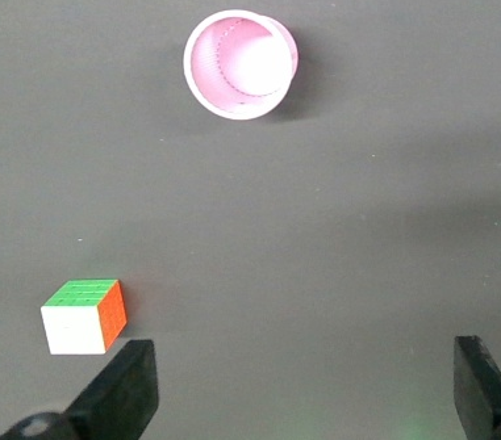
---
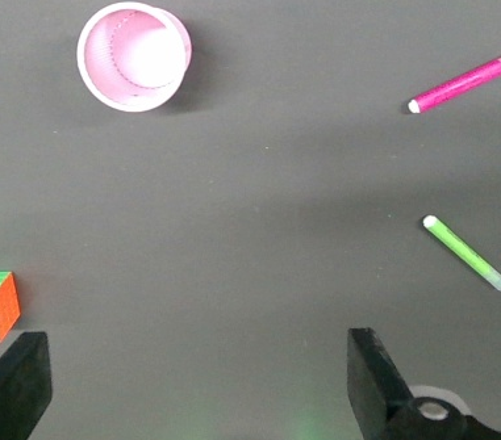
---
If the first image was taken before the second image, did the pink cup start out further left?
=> No.
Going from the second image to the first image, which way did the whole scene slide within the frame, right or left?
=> Right.
